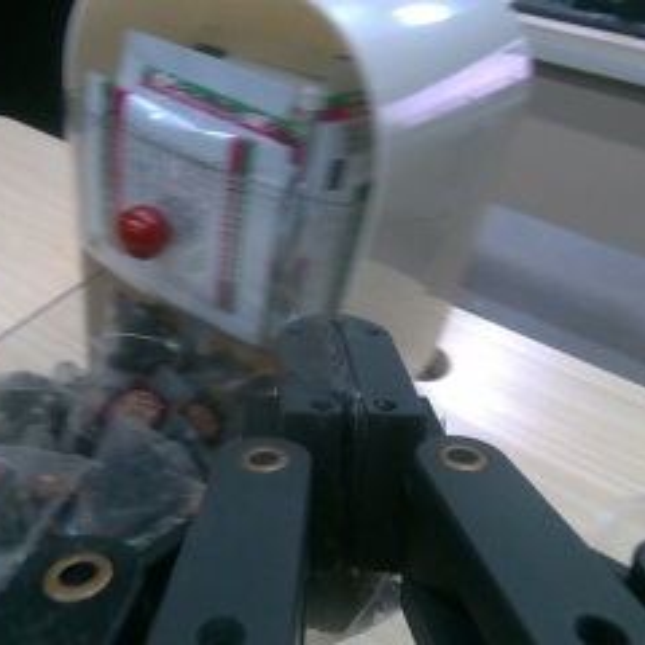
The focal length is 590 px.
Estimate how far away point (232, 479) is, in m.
0.068
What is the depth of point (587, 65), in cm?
123.5
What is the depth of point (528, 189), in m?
1.427
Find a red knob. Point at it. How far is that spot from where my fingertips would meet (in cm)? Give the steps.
Where the fingertips would meet: at (319, 356), depth ≈ 11.2 cm
Red knob: at (141, 221), depth ≈ 18.3 cm
Forward = object depth - fingertip depth = 18.3 - 11.2 = 7.1 cm
Right of the fingertips ≈ -5.0 cm
Down from the fingertips ≈ -3.8 cm
Distance = sqrt(forward^2 + right^2 + down^2) = sqrt(7.1^2 + (-5.0)^2 + (-3.8)^2) = 9.5 cm
